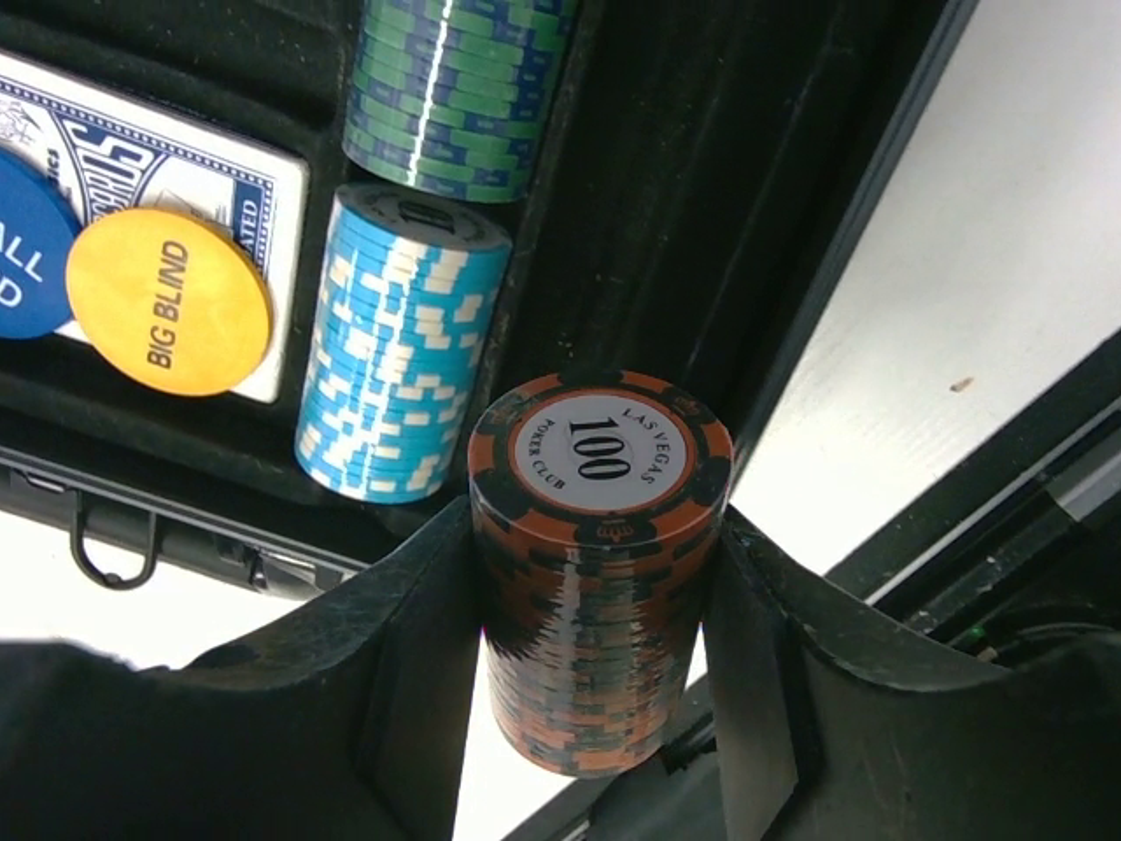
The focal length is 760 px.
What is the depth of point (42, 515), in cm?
23.5
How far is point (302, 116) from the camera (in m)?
0.17
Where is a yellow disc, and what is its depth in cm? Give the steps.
Position in the image: (167, 293)
Edge pixels: (69, 268), (268, 334)
Apparent size = sqrt((268 - 69)^2 + (334 - 268)^2) = 210 px
Physical size: about 4.8 cm
Depth = focal length * physical size / apparent size = 760 * 4.8 / 210 = 17.4 cm
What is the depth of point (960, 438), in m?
0.21
